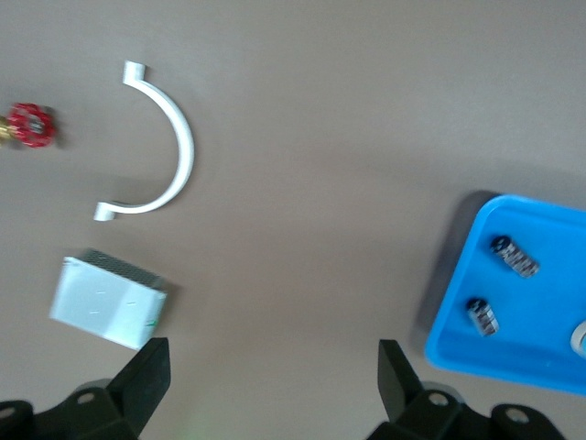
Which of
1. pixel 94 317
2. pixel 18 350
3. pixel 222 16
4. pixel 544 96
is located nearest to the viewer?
pixel 222 16

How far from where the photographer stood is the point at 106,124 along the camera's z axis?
435 millimetres

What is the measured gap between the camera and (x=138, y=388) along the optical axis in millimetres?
122

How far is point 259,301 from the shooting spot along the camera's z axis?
0.508 meters

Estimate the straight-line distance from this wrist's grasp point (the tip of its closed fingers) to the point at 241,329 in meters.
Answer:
0.376

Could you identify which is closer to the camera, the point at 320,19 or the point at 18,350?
the point at 320,19

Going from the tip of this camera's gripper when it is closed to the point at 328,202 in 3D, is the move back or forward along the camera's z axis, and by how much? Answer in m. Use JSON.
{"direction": "forward", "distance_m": 0.302}

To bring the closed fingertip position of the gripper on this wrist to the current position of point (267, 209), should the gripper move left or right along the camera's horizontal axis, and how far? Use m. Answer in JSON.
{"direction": "left", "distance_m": 0.027}

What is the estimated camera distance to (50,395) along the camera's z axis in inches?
21.78

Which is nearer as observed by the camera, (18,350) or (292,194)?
(292,194)

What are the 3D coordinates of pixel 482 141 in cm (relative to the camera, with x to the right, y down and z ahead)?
(23.6, -10.4, 44.5)

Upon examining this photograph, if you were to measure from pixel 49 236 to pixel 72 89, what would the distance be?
0.648ft

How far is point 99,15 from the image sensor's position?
0.399 meters

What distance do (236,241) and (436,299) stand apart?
11.70 inches

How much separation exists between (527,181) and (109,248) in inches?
22.31

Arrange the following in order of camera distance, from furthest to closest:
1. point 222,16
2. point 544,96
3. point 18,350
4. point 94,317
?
point 18,350, point 94,317, point 544,96, point 222,16

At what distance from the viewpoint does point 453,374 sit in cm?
55.1

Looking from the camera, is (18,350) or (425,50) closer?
(425,50)

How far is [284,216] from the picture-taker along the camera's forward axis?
0.472m

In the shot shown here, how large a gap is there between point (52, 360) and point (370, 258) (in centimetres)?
50.1

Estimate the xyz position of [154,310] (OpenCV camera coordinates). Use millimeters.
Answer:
(-188, 115, 469)

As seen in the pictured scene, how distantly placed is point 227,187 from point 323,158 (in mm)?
129

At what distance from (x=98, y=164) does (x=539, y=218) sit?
0.582 m

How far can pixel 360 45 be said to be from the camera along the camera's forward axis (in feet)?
1.349

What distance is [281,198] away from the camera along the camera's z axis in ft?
1.523

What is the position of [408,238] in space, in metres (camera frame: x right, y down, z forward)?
(0.154, 0.020, 0.483)

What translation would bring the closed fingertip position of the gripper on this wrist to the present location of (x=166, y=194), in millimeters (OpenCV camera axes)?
(-150, -98, 274)
